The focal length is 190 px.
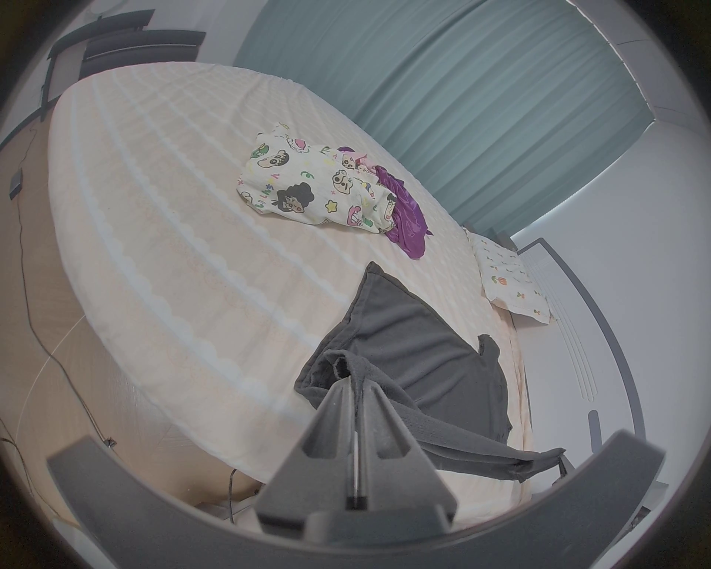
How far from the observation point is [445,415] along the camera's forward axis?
26.9 centimetres

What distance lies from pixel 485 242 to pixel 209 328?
1373 mm

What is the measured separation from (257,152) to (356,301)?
0.302 metres

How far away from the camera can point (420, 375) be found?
275 millimetres

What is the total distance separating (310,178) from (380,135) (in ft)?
4.852

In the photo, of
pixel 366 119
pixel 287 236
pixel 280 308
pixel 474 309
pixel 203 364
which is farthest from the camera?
pixel 366 119

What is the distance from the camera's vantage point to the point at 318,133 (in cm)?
53.5

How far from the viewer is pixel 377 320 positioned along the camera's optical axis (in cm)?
28.0

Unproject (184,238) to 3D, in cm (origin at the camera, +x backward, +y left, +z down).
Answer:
(-16.7, 19.0, -5.2)

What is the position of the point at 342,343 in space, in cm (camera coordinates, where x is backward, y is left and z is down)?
(-22.3, 1.5, 7.0)

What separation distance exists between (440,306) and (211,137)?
602 millimetres

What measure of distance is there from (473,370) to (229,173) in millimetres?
625

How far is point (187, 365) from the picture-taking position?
12.4cm

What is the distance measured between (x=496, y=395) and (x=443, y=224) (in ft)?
2.548

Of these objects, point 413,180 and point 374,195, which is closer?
point 374,195

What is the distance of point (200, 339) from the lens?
14.0 centimetres

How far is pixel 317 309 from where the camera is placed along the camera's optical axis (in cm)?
23.6

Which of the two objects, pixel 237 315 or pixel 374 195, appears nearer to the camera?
pixel 237 315

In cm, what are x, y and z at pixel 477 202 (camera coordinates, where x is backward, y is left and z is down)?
(-135.2, -101.1, -68.4)

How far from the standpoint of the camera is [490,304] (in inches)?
29.20

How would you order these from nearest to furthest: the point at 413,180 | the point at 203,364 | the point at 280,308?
the point at 203,364, the point at 280,308, the point at 413,180

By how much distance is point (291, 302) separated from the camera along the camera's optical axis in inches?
8.61

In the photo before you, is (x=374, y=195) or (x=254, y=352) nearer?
(x=254, y=352)
